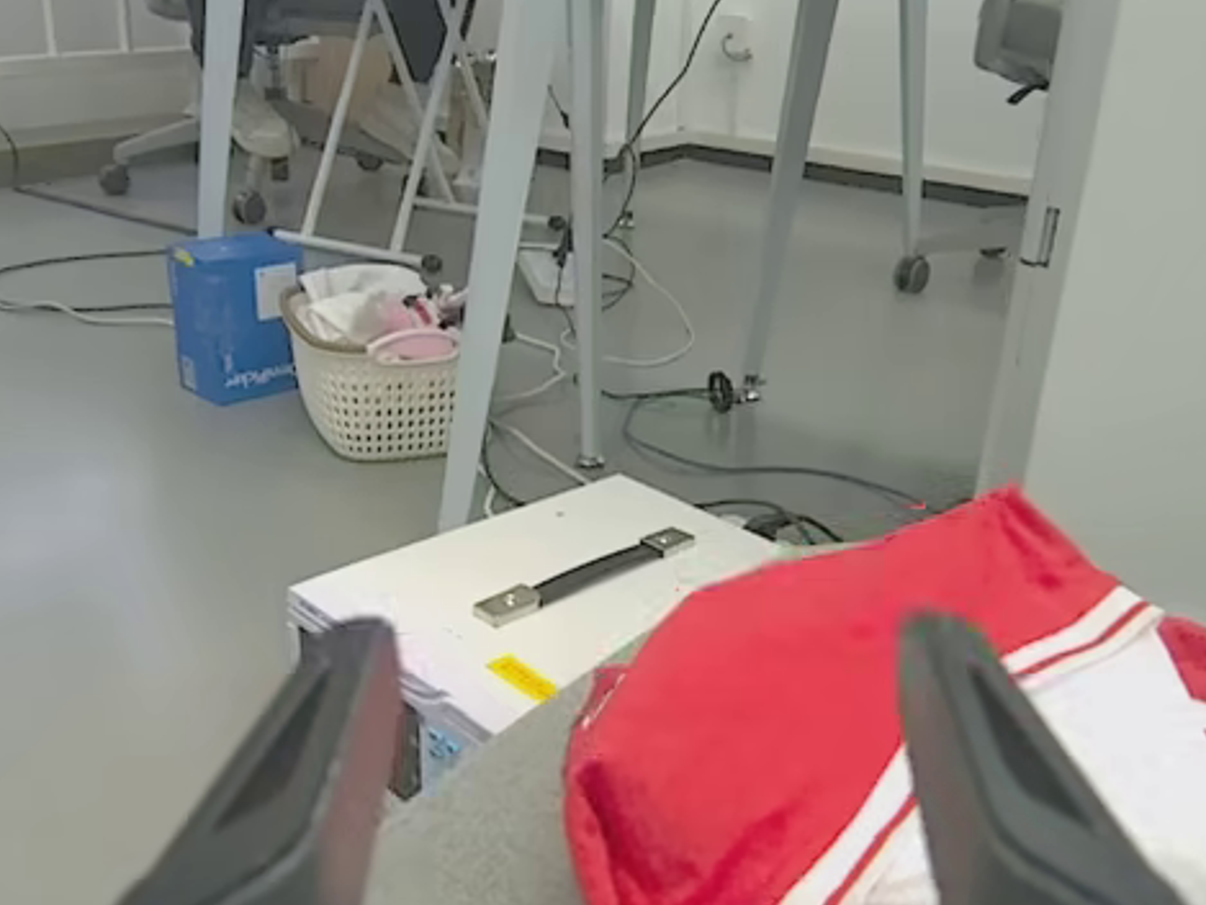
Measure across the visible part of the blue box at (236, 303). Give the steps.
Real size ≈ 20.1 cm
Edges: (229, 238), (246, 396)
Size in the image = sqrt((246 - 229)^2 + (396 - 238)^2) = 159 px
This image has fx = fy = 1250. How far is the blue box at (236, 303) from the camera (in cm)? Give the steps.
Depth = focal length * real size / size in the image = 1250 * 20.1 / 159 = 158.0 cm
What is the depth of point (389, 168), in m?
2.683
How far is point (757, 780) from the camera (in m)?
0.315
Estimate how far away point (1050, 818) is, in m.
0.081
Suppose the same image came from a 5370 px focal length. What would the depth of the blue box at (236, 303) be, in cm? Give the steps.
Depth = focal length * real size / size in the image = 5370 * 20.1 / 159 = 678.8 cm
